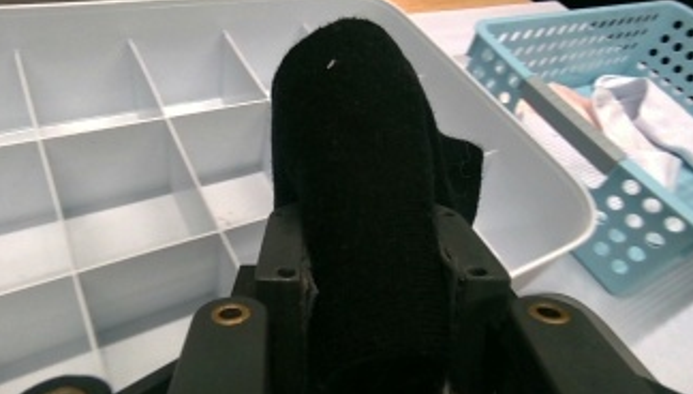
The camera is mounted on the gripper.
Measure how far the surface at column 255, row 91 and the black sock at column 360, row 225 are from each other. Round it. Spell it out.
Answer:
twenty-two centimetres
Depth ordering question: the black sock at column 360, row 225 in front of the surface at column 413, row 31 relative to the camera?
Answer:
yes
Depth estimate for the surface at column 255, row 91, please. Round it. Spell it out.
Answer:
twenty-nine centimetres
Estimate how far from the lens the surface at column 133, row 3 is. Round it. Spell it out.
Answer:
twenty-seven centimetres
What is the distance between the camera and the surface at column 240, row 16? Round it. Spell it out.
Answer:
thirty-one centimetres
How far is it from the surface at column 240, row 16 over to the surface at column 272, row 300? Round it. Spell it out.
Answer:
twenty-eight centimetres
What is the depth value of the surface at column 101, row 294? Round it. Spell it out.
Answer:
nineteen centimetres
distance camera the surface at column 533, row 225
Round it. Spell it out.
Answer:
twenty-eight centimetres
